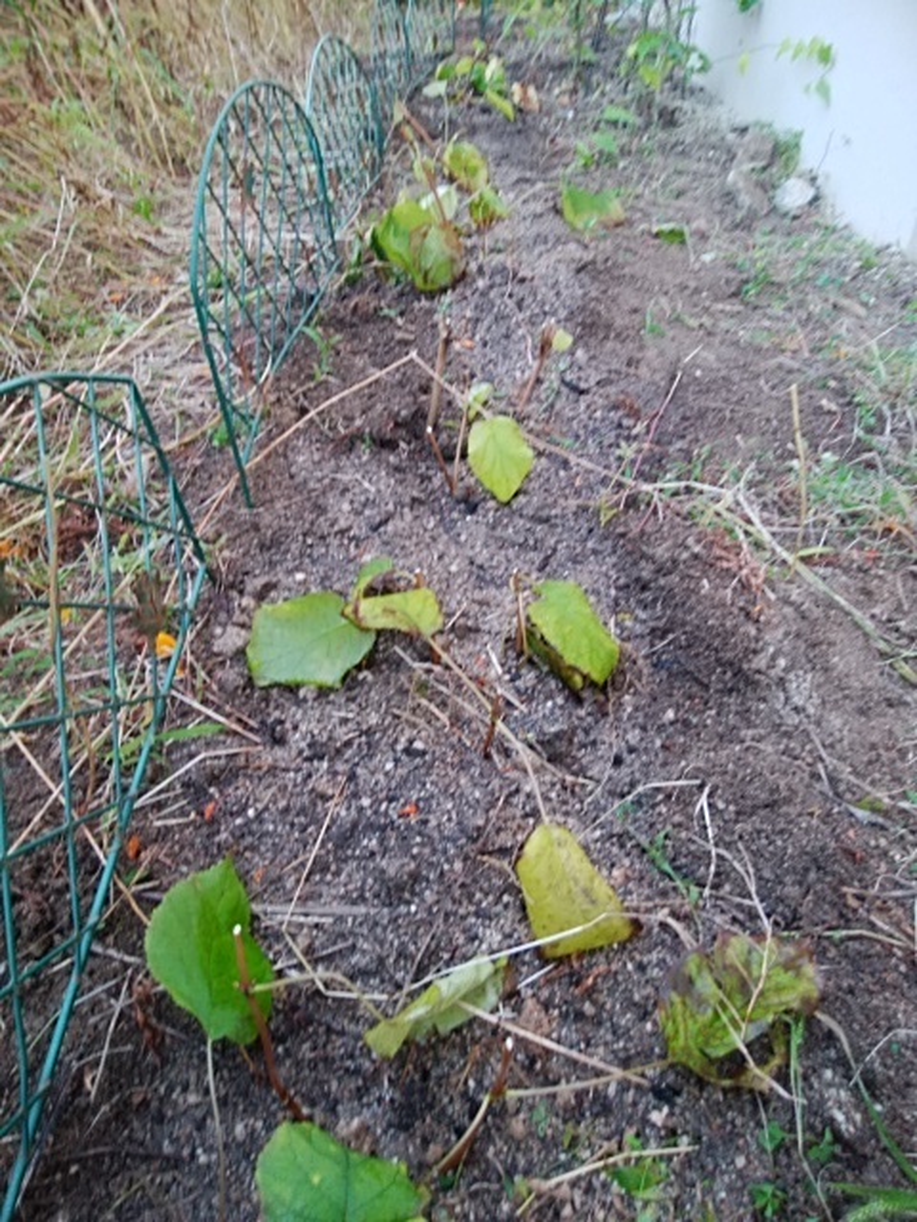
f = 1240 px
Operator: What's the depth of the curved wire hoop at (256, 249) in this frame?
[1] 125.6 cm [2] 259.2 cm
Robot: 1
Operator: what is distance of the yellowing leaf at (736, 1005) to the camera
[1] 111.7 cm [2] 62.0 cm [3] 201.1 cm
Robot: 2
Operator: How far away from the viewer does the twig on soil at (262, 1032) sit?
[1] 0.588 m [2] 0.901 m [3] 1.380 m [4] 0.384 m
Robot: 1
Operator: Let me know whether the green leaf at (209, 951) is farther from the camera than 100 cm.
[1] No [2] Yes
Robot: 1
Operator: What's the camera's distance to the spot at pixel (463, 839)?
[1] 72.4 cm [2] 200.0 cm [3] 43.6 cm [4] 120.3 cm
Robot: 1
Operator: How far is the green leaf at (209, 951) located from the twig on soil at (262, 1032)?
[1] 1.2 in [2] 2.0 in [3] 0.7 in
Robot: 2
